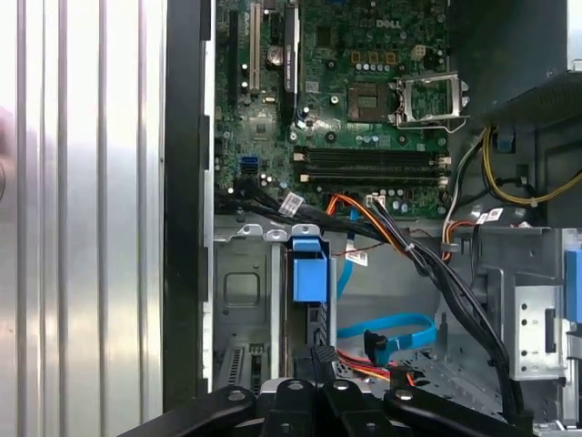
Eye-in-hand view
The distance between the lens and the disk at (308, 274) is 223 millimeters.
Between the spot at pixel (128, 199) and the disk at (308, 274), the distance is 238 millimeters.
Along the optical axis, the spot at pixel (51, 289) lies beyond the spot at pixel (180, 100) by 162 millimeters.
The spot at pixel (28, 371) sits 361 millimeters from the camera.
